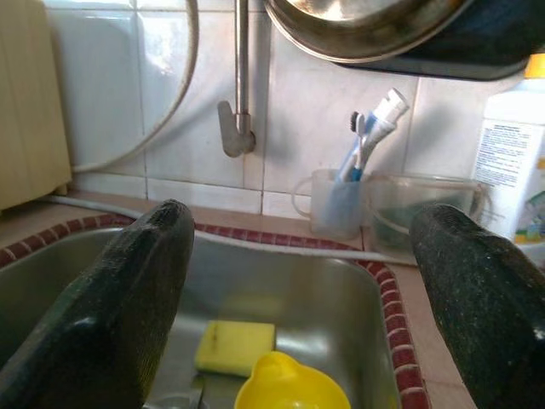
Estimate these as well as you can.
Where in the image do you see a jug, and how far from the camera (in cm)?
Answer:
(290, 387), 34.1 centimetres
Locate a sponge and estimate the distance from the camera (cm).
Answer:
(235, 346), 42.0 centimetres
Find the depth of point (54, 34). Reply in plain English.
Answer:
Maybe 49.2 centimetres.
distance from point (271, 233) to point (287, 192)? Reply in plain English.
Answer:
About 7.6 centimetres.
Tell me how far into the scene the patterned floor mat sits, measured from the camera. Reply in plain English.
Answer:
I'd need a view that shows the patterned floor mat, and this one doesn't.
